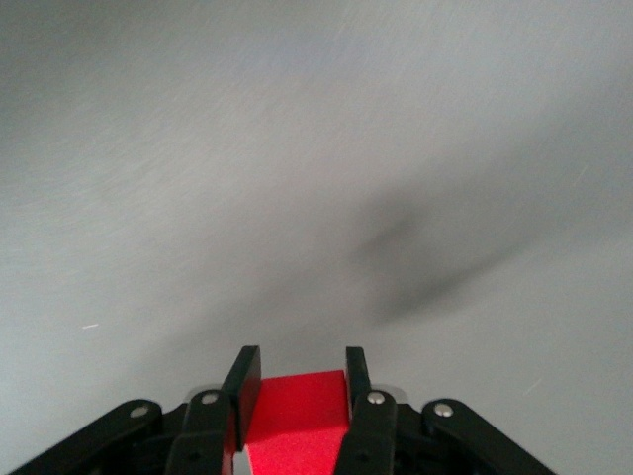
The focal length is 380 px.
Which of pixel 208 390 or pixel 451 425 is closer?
pixel 451 425

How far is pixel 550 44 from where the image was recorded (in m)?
0.176

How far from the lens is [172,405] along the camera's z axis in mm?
256

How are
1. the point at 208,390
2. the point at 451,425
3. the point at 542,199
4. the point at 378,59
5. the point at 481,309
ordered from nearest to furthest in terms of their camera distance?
the point at 451,425 → the point at 208,390 → the point at 378,59 → the point at 542,199 → the point at 481,309

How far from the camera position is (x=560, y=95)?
183mm

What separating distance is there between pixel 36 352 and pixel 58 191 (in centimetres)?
11.4

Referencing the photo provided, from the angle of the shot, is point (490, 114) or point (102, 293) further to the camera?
point (102, 293)

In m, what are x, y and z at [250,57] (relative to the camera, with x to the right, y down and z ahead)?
(-0.033, -0.087, 0.182)

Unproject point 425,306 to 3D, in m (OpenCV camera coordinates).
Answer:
(0.063, 0.039, 0.225)

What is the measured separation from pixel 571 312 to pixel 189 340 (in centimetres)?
23.1

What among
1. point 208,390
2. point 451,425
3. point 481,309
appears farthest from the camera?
point 481,309

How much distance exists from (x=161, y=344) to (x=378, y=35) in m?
0.215

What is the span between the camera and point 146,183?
205mm

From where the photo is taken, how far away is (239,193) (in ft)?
0.672

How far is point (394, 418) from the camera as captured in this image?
108mm

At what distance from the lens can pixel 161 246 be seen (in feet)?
0.712

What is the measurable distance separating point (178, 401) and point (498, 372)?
21.0cm

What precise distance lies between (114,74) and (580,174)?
9.47 inches

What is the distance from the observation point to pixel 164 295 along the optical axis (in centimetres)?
22.8

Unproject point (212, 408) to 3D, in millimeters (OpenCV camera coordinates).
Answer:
(-32, 50, 113)

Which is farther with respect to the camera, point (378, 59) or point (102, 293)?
point (102, 293)

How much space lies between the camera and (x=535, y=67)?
0.179 meters

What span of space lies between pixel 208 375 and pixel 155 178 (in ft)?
0.424
